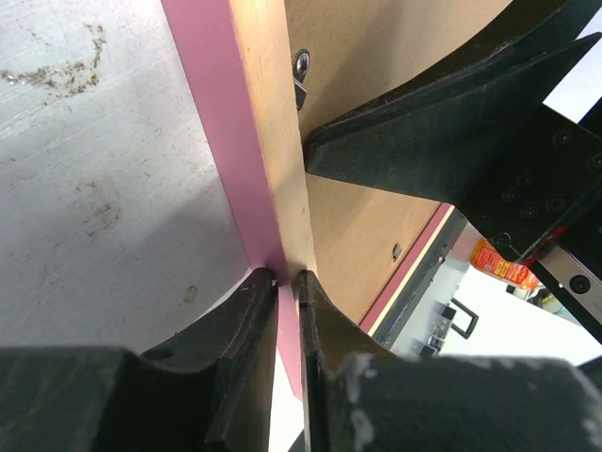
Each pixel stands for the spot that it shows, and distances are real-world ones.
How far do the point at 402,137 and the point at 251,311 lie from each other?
0.247 ft

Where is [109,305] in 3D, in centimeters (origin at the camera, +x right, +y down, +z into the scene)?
(-4.9, 2.1, 10.4)

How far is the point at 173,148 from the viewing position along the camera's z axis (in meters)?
0.10

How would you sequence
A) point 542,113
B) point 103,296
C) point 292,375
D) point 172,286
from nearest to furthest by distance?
point 103,296
point 172,286
point 542,113
point 292,375

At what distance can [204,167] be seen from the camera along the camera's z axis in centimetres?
11.3

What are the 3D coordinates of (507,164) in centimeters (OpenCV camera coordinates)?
(7.8, -2.3, 15.5)

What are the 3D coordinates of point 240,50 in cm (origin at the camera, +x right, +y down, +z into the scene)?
(-1.2, -3.5, 8.1)

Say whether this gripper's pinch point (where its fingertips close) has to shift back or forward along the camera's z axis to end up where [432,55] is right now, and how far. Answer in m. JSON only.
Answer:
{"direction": "forward", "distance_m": 0.041}

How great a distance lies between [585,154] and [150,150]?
0.13 m

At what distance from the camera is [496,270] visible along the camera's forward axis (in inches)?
37.03

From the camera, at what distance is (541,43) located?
0.13m

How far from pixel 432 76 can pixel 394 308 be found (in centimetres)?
33.5

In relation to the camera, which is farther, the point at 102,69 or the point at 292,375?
the point at 292,375

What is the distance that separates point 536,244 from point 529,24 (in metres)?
0.07

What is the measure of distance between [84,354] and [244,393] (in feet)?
0.16

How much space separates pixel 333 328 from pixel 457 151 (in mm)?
91

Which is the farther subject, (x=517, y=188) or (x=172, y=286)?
(x=517, y=188)

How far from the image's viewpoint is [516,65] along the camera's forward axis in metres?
0.13

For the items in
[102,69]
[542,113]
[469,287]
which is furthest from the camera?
[469,287]

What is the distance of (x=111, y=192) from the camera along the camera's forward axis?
0.300 ft

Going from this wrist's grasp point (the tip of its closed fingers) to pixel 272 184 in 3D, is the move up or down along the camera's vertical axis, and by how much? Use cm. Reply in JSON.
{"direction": "up", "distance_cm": 3.0}

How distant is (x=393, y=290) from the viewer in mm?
297

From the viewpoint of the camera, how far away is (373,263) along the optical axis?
0.25 metres

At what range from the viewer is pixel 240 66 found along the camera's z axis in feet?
0.27

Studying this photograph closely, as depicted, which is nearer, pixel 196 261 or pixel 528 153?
pixel 196 261

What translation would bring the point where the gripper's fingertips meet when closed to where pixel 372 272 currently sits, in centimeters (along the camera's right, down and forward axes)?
(5.2, 1.1, 11.0)

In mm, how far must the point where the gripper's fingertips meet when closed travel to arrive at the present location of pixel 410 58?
108
